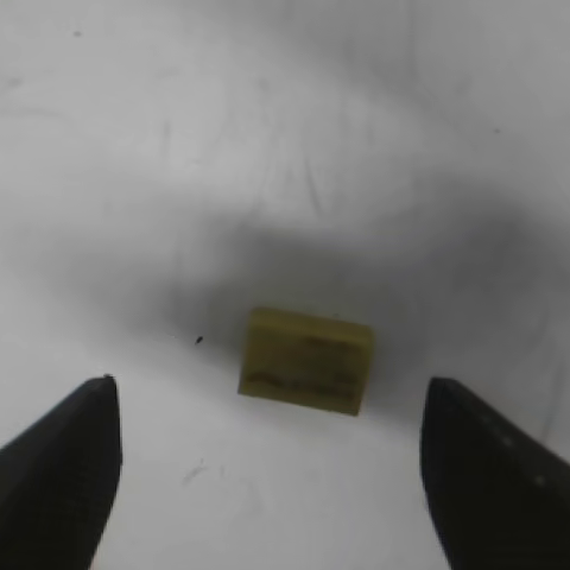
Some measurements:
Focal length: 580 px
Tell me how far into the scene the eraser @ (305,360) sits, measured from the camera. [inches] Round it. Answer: 6
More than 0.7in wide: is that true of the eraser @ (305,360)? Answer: Yes.
